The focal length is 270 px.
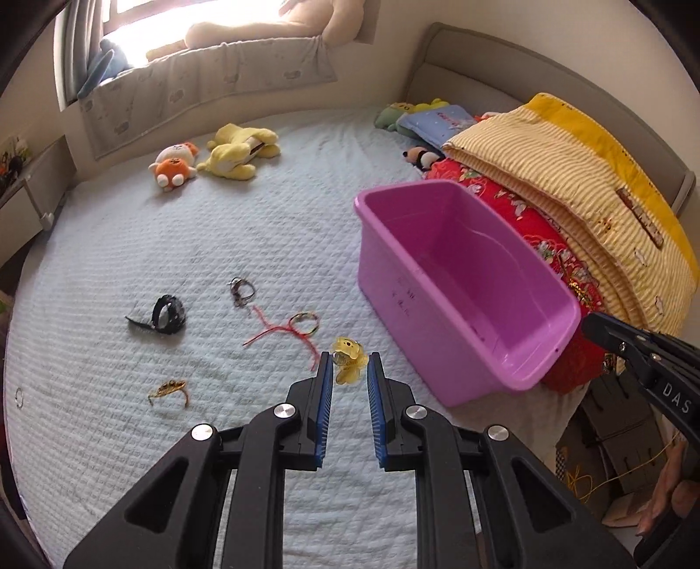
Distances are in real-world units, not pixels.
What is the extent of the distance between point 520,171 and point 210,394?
662 millimetres

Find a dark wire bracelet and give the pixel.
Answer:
(242, 290)

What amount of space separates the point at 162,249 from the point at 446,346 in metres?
0.60

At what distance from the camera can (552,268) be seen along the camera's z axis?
0.38 metres

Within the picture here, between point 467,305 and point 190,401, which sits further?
point 467,305

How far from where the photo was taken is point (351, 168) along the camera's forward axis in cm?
77.6

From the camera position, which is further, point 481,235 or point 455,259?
point 455,259

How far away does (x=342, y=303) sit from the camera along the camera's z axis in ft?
1.59

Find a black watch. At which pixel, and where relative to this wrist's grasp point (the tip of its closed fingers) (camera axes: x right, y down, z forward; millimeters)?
(163, 314), offset (-347, 6, 281)

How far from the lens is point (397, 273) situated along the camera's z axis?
0.36 meters

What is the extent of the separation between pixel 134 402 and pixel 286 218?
1.653 feet

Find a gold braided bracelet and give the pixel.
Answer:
[169, 389]

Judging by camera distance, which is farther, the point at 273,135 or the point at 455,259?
the point at 273,135

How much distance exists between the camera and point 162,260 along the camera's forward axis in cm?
47.9

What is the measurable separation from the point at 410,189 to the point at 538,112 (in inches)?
20.49

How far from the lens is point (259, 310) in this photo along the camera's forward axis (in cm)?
45.0

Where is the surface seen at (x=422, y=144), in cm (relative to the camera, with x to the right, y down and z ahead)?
(30.1, -61.8, 96.8)

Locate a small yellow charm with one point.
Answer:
(348, 360)

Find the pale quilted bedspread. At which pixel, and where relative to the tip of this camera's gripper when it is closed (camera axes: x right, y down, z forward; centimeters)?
(218, 228), offset (-30.4, -18.4, 42.3)

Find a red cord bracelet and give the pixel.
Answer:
(290, 328)

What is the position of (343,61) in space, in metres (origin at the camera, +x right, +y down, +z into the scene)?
(-0.033, -1.110, 0.935)

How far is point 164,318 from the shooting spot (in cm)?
40.8

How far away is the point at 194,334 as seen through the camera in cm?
40.3
